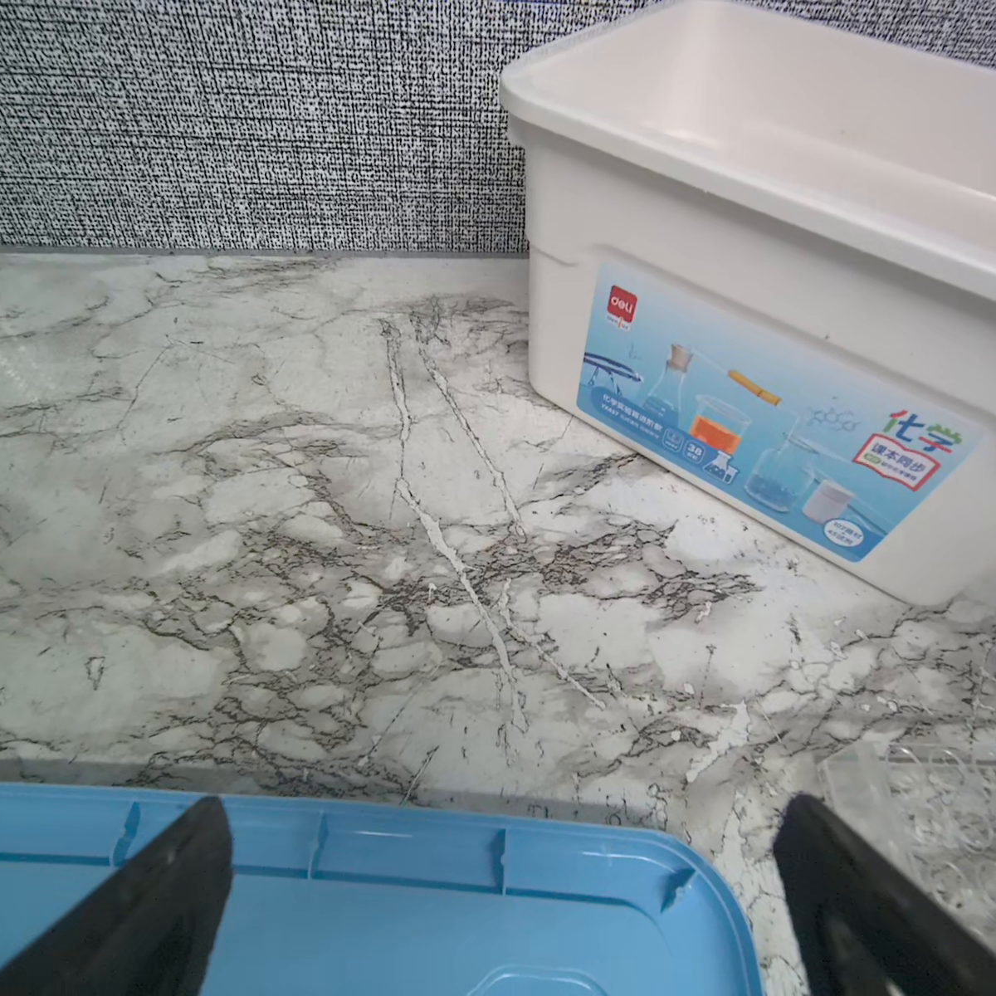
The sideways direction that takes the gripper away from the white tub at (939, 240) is left.
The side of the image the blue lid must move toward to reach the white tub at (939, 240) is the right.
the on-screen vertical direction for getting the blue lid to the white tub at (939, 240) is up
